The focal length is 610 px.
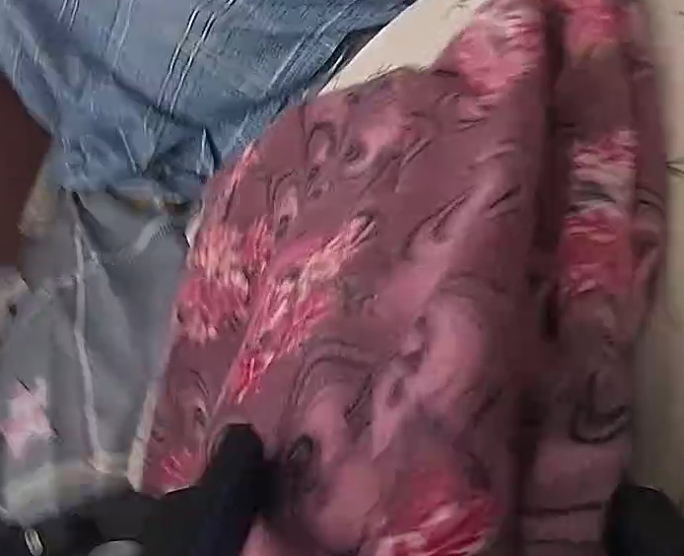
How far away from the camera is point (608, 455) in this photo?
0.088 m

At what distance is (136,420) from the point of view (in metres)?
0.458

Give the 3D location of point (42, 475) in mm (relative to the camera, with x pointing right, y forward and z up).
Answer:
(-267, 468, -172)

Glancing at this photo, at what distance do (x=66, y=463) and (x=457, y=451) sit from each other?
18.67 inches

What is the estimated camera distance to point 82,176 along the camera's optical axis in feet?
2.008

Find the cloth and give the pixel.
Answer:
(396, 310)

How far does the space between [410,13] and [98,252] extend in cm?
40.3

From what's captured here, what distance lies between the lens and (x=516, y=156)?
0.112 metres

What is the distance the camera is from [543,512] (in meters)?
0.086

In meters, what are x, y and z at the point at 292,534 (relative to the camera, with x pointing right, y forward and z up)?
(-0.011, 0.115, -0.052)

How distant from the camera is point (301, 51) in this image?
0.429m

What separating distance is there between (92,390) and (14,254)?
0.299 metres

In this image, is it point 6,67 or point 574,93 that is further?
point 6,67

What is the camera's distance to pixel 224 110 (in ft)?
1.665

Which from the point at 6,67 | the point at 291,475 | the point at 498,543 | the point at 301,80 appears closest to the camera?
the point at 498,543

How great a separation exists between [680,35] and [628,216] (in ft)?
0.208

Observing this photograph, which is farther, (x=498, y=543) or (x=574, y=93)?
(x=574, y=93)

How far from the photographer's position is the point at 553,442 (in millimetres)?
91
